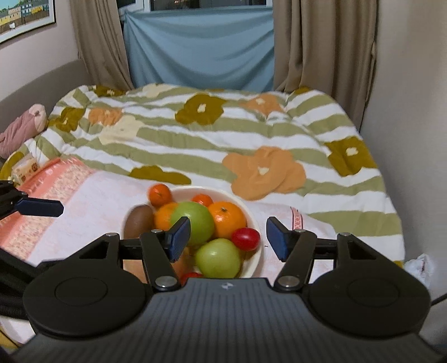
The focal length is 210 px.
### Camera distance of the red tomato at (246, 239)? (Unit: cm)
About 24 cm from the camera.

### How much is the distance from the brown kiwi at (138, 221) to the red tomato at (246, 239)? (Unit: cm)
Estimated: 14 cm.

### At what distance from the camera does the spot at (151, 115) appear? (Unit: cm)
About 100 cm from the camera.

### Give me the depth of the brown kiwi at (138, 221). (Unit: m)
Depth: 0.25 m.

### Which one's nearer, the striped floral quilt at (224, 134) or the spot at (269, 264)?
The spot at (269, 264) is the nearer one.

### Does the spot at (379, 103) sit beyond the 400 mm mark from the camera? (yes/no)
Yes

